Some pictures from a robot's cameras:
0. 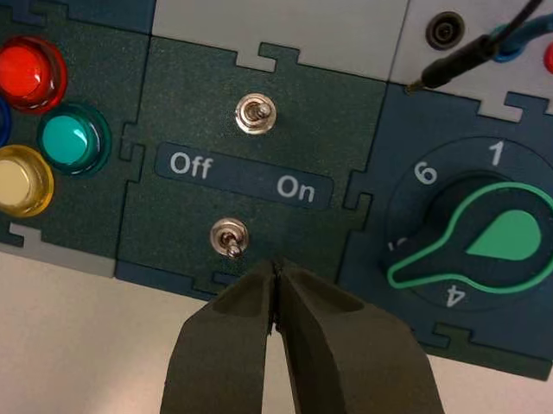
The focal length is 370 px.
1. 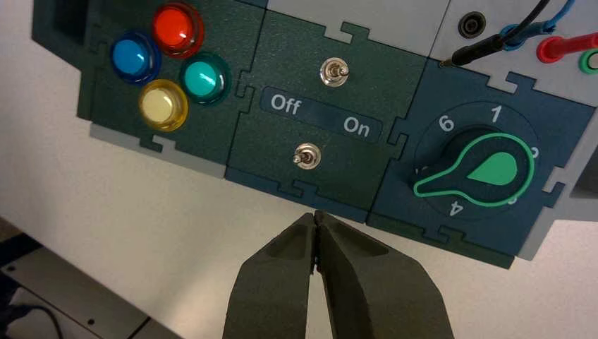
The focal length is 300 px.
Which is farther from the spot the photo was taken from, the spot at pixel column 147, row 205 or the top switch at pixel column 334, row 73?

spot at pixel column 147, row 205

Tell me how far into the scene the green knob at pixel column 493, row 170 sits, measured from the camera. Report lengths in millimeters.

163

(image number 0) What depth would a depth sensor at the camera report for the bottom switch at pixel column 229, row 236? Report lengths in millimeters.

162

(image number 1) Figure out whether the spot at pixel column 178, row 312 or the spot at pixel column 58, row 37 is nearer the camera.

spot at pixel column 58, row 37

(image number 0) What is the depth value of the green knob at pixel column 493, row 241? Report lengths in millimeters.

138

